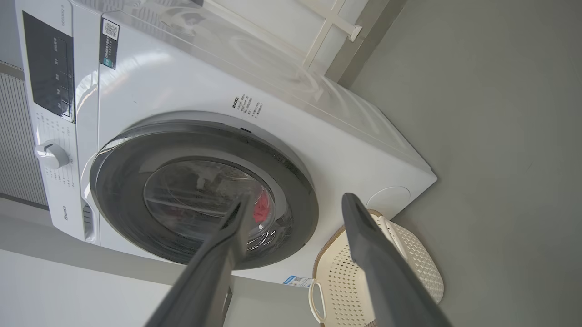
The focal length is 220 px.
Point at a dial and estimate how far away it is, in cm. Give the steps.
Location: (52, 154)
Edges: (45, 142), (58, 168)
Size in the image = sqrt((58 - 45)^2 + (168 - 142)^2) = 29 px
Physical size ≈ 5.3 cm
Distance from the camera = focal length * physical size / size in the image = 220 * 5.3 / 29 = 40.2 cm
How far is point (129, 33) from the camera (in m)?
0.315
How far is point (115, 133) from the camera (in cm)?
41.2
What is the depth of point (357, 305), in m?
0.619
